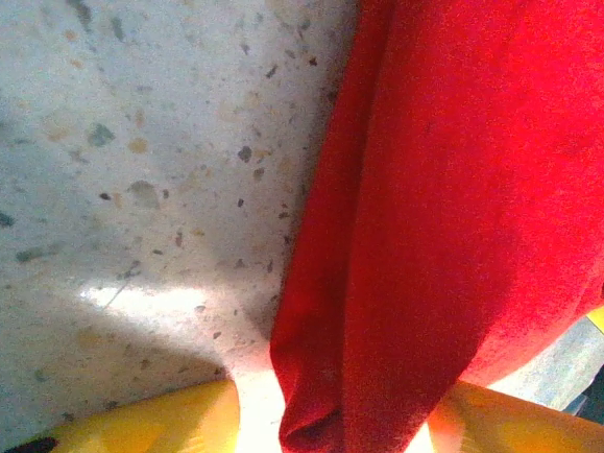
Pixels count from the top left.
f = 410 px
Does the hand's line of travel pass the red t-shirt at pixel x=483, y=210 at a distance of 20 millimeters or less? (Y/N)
N

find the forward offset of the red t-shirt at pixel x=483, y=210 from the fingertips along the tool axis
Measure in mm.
13

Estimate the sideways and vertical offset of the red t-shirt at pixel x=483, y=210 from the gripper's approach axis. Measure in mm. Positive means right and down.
32, -41

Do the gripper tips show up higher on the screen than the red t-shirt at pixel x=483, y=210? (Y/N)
N

